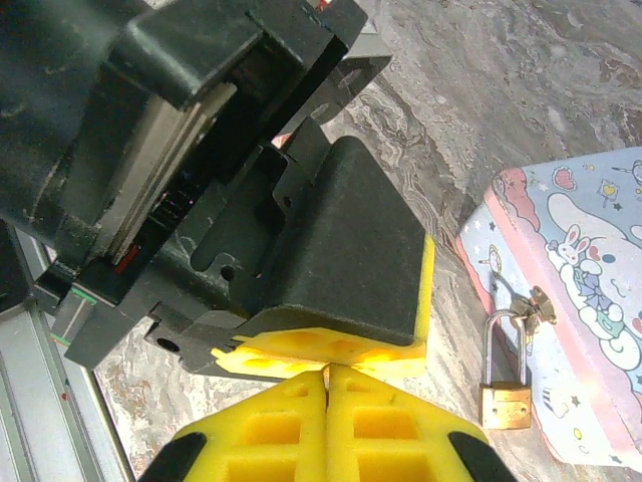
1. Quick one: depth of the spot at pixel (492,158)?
0.353 m
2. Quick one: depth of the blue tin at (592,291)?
0.213 m
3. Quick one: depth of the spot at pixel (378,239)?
0.093 m
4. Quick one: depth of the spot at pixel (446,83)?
0.396 m
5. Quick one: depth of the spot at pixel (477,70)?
0.409 m
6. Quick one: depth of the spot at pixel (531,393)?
0.246 m
